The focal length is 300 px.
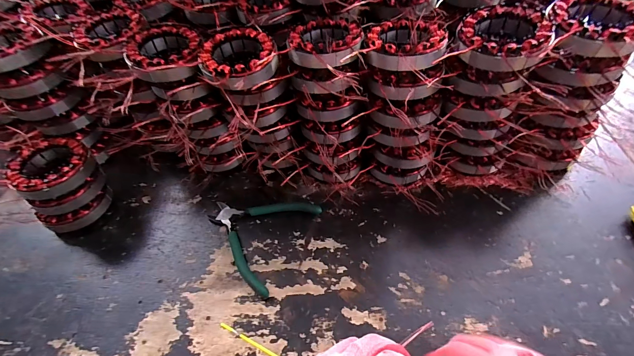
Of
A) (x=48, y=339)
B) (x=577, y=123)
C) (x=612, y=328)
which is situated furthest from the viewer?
(x=577, y=123)

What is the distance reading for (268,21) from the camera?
15.22 inches

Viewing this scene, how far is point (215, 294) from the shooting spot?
0.34 metres

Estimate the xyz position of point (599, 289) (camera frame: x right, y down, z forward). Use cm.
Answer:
(29.8, 11.7, 31.4)

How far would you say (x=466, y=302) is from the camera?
0.32 metres

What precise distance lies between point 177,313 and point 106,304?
3.40 inches

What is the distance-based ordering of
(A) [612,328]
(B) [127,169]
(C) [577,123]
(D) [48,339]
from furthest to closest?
(B) [127,169] → (C) [577,123] → (D) [48,339] → (A) [612,328]

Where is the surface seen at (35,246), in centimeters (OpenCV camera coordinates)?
(-38.0, 9.2, 40.2)

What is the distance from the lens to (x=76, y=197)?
1.284 ft

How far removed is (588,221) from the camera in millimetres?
363

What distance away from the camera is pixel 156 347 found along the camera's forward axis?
0.31 meters

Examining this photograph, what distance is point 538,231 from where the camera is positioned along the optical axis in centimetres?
36.2

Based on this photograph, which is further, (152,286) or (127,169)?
(127,169)

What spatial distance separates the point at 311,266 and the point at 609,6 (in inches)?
16.81

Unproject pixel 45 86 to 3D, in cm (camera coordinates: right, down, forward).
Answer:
(-36.0, -12.2, 39.5)

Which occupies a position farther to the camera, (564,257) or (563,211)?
(563,211)

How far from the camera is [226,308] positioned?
13.09 inches

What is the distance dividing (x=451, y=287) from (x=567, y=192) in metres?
0.22

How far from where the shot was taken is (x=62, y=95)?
41.3 centimetres

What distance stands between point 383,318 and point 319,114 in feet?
0.79

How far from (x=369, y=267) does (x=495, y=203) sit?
19.1 cm

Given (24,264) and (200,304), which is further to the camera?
(24,264)

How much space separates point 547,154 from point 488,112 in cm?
13.5
